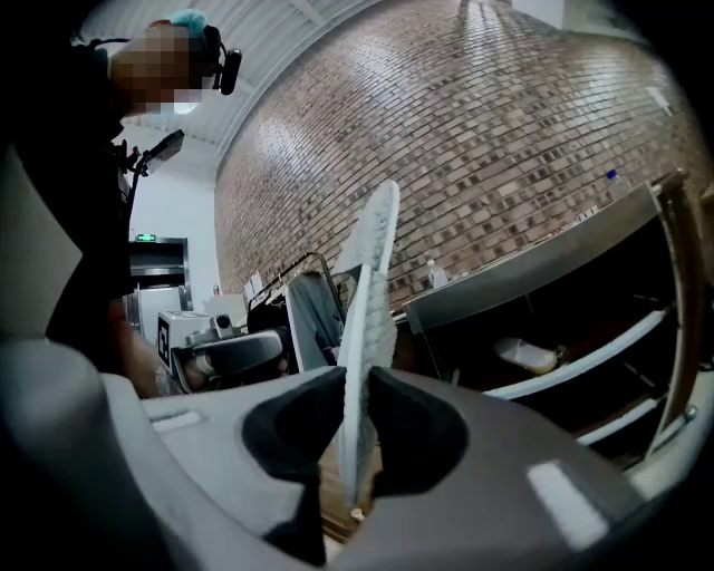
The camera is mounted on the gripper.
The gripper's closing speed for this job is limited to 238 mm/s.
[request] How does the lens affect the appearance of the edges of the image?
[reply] They are curved and darkened.
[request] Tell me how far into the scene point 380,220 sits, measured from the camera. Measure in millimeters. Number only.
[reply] 135
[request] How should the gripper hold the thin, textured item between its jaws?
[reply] Gently but firmly, without bending it.
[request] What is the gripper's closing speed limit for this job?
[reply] 238 mm/s.
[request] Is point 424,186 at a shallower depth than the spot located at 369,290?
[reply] no
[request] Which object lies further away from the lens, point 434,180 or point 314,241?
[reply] point 314,241
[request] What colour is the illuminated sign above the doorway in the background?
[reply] Green.
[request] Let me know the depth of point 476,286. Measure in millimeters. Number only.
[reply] 308
